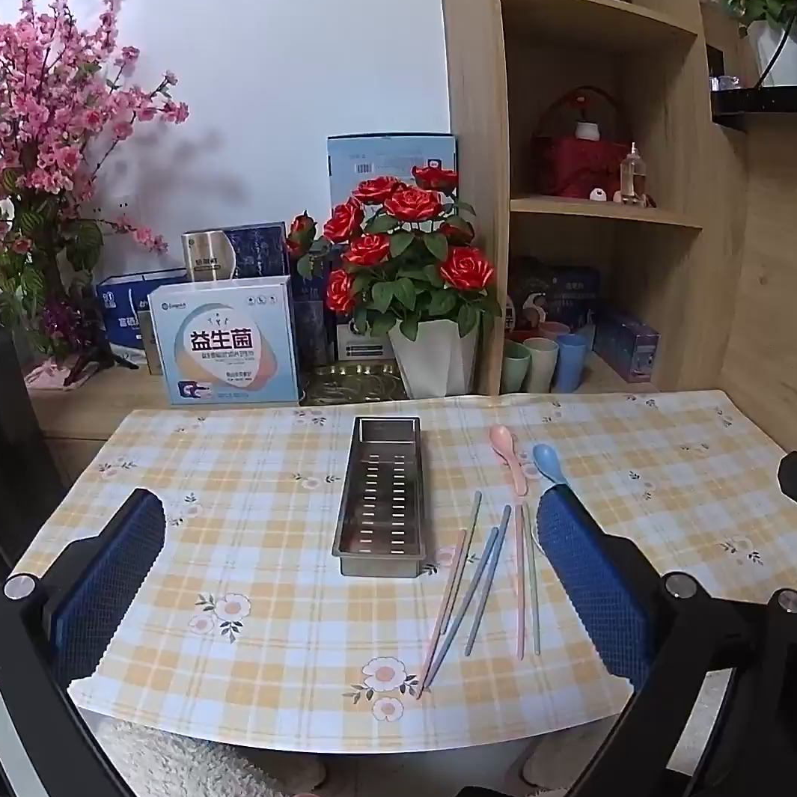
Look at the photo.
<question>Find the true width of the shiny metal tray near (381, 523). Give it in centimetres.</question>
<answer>I'd say 9.7 centimeters.</answer>
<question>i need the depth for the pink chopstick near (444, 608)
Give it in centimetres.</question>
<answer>It's roughly 40.6 centimeters from the lens.</answer>
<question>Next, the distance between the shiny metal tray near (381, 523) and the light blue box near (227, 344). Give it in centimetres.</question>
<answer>It's about 48.4 centimeters.</answer>
